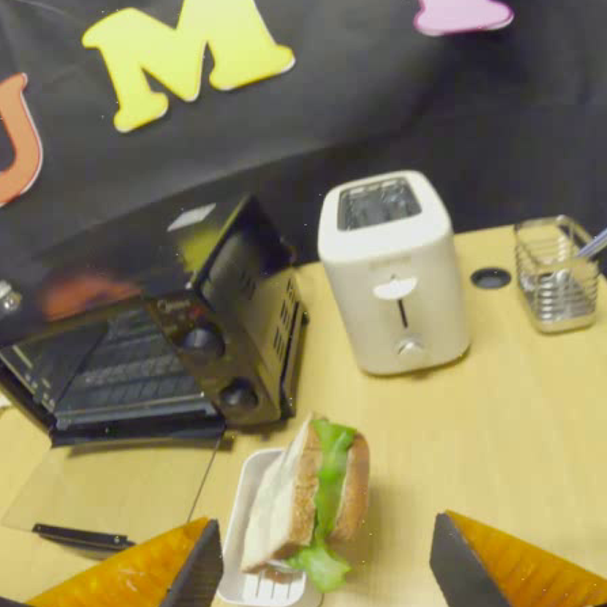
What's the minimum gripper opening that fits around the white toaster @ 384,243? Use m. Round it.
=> 0.12 meters.
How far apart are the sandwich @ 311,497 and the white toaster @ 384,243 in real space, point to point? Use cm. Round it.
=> 25 centimeters.
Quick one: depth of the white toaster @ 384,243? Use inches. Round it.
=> 15 inches.
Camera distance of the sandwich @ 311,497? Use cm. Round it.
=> 24 centimeters.
